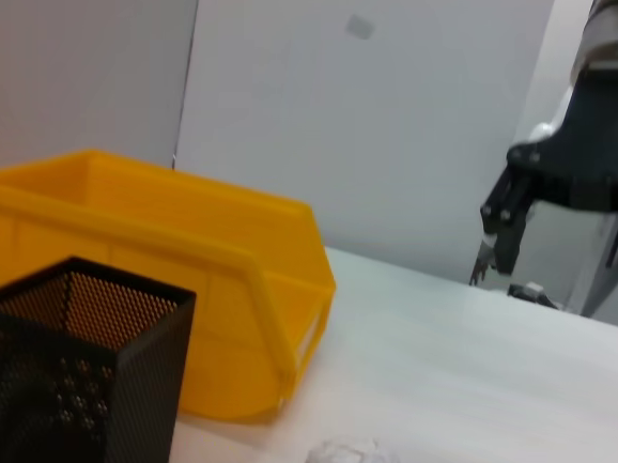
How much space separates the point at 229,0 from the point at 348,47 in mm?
152

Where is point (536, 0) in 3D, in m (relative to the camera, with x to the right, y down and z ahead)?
(0.244, -0.249, 0.705)

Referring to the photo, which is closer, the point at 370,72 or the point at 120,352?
the point at 120,352

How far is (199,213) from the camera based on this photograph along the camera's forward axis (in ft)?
1.633

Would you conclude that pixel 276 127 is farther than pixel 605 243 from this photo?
No

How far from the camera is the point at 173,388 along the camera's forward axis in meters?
0.323

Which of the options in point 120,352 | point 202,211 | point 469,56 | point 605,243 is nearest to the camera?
point 120,352

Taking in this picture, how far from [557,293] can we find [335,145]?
193.3cm

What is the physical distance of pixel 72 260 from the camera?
33.6 centimetres

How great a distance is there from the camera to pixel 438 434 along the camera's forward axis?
446 mm

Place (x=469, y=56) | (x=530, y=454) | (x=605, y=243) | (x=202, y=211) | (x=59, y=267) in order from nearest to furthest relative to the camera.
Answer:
(x=59, y=267) < (x=530, y=454) < (x=202, y=211) < (x=469, y=56) < (x=605, y=243)

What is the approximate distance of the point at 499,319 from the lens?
66.9cm

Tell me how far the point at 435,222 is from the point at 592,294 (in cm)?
146.6

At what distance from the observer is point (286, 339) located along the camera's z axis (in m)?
0.375

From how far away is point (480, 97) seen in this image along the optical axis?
74.0cm

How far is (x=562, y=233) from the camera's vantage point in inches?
97.75

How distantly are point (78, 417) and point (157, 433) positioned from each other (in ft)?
0.199

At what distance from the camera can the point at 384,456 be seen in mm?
332

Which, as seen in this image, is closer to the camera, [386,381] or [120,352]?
[120,352]

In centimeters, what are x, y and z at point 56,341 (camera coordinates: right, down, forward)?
(-10.1, 4.4, 26.3)

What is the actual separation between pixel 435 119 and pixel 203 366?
1.536 ft

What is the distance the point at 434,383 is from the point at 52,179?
0.324m

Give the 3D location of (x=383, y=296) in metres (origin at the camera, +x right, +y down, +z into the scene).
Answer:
(0.076, 0.067, 0.664)
